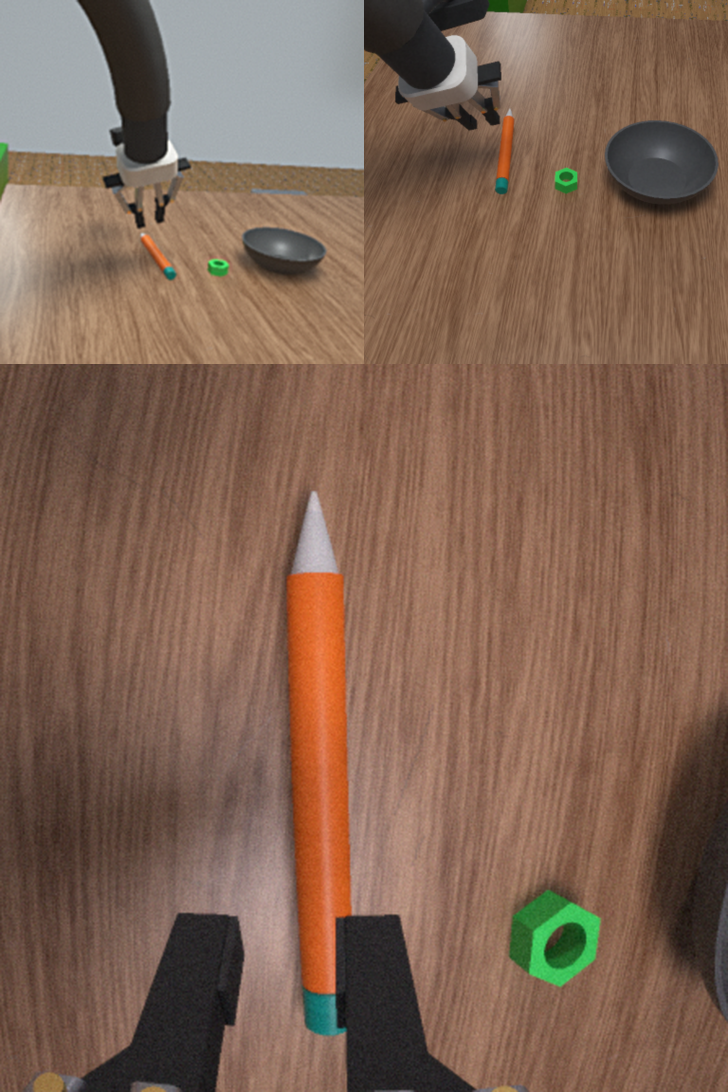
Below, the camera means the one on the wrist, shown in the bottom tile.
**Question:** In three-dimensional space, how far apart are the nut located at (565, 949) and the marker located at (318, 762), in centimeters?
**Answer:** 10.8 cm

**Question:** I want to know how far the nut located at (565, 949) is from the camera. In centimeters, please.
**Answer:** 19.1 cm

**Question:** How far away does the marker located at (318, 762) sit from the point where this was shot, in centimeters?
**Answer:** 15.4 cm

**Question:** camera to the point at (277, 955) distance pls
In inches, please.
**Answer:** 6.7 in

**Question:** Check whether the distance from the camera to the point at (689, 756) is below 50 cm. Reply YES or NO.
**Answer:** YES

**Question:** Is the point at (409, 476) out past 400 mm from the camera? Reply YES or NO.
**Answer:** NO

